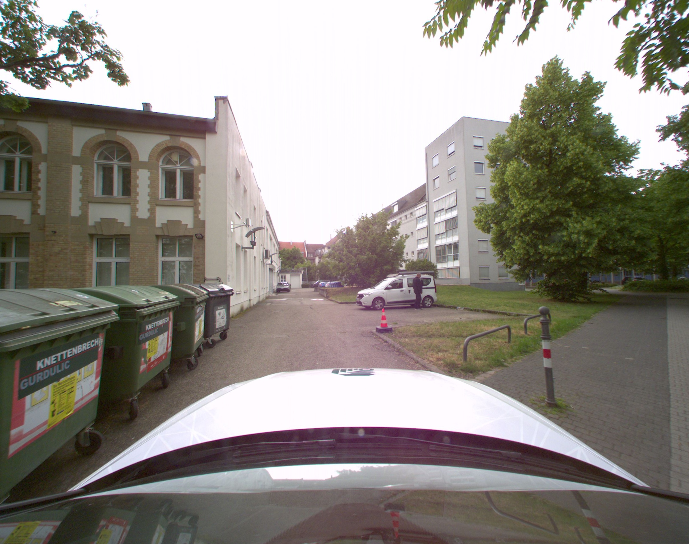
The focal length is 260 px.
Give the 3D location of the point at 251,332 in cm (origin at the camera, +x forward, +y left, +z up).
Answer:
(759, 289, -179)

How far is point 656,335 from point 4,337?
10136 millimetres

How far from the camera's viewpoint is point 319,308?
14.9 meters

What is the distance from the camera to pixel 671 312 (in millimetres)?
9707

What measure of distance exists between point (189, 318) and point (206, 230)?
676 centimetres

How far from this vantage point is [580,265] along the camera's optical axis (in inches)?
488

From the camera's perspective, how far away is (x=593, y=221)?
40.1ft

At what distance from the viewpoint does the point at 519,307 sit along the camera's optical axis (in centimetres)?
1202

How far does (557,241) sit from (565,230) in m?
0.71

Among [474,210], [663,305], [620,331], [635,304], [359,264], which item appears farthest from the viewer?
[359,264]

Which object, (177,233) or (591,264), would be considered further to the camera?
(591,264)

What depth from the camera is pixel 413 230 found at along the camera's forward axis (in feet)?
132

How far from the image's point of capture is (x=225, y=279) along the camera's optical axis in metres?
10.1

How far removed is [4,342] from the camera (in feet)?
4.82

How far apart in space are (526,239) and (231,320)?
1435 cm

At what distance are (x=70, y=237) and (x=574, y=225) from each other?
67.8 feet

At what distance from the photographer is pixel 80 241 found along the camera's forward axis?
921 centimetres

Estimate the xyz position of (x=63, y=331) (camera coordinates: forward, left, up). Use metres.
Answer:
(1.79, 1.98, -0.42)

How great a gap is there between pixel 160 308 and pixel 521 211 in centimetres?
1573

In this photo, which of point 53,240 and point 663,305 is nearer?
point 53,240

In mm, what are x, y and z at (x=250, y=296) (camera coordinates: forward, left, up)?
(15253, 5873, -1499)

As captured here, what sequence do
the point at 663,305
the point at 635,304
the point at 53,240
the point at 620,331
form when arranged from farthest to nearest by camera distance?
the point at 635,304 → the point at 663,305 → the point at 53,240 → the point at 620,331

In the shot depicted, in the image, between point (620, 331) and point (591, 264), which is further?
point (591, 264)
